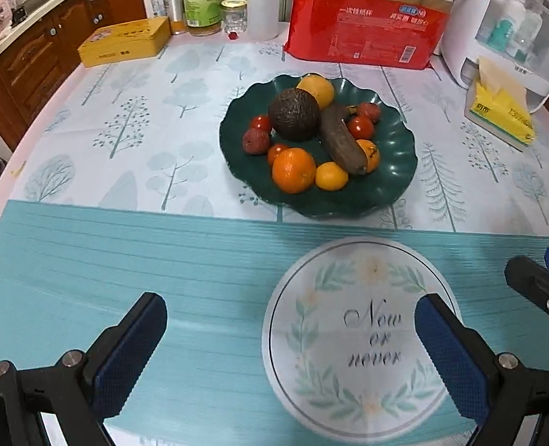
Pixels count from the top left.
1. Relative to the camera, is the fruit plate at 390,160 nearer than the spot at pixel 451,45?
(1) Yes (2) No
(1)
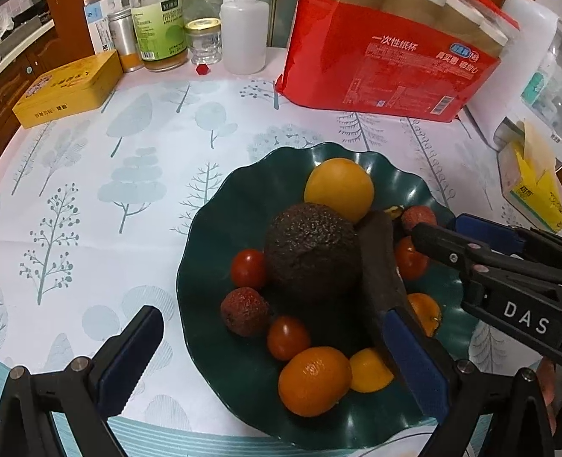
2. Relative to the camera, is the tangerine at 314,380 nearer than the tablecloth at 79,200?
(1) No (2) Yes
(2)
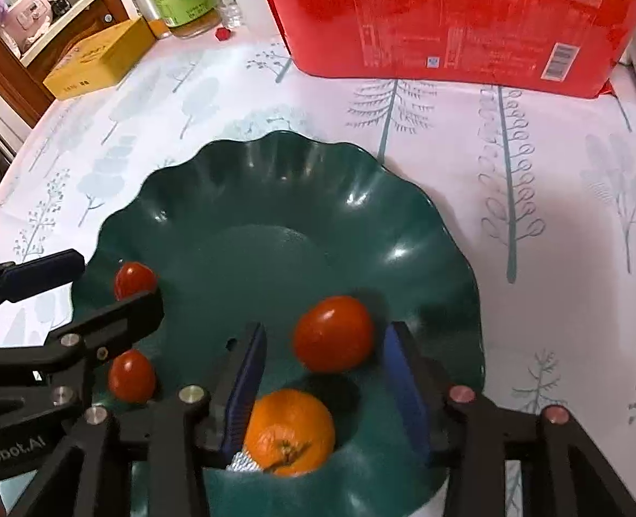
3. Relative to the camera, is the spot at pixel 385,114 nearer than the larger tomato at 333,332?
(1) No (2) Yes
(1)
